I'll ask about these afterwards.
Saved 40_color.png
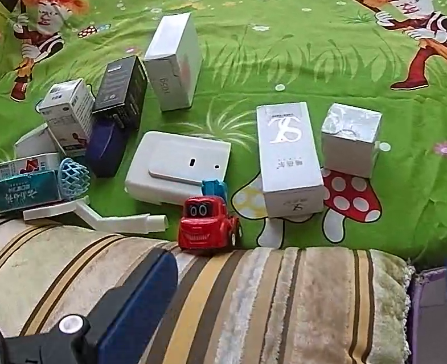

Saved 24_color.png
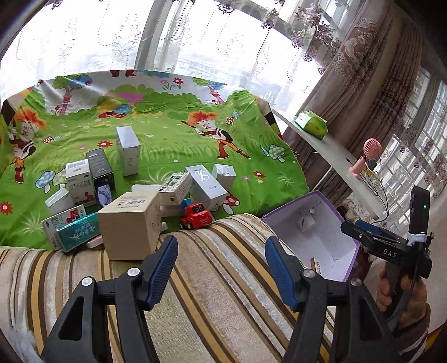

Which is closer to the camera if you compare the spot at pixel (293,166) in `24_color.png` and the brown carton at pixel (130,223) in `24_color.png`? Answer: the brown carton at pixel (130,223) in `24_color.png`
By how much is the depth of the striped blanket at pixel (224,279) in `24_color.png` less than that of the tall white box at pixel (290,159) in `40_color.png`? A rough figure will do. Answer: 0.09 metres
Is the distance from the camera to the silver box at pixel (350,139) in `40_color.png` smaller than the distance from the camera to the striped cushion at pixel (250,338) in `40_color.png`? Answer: no
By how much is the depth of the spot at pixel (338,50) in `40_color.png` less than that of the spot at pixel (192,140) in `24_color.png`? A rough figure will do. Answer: 0.11 metres
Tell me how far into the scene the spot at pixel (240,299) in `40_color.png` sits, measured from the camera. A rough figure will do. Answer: 0.17 metres
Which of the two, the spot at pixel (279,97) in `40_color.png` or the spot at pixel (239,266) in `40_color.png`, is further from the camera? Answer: the spot at pixel (279,97) in `40_color.png`
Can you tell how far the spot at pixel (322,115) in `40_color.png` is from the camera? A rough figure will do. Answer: 0.31 metres
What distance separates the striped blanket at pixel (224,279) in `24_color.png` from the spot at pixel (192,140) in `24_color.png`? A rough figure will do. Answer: 0.40 metres
